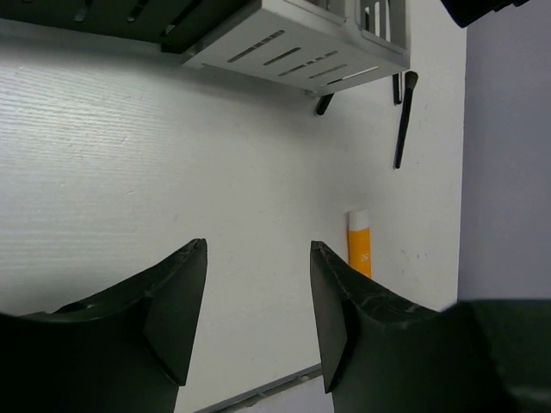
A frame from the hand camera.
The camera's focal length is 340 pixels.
lens-to-surface at (139, 107) distance (inches):
11.9
the surface at (495, 20) distance from lens (inches):
28.1
the surface at (25, 72) compared to the surface at (206, 145), nearer:
surface at (25, 72)
distance camera to the surface at (387, 226) (inches):
21.8
camera proximity the surface at (178, 134) vs the surface at (47, 283):
surface at (47, 283)
point-to-point distance the surface at (178, 134)–the surface at (495, 20) (inches):
30.1
line length the surface at (139, 107) to the surface at (387, 226) (inches):
16.5
real distance the surface at (47, 283) to the surface at (25, 72) (inches):
6.3
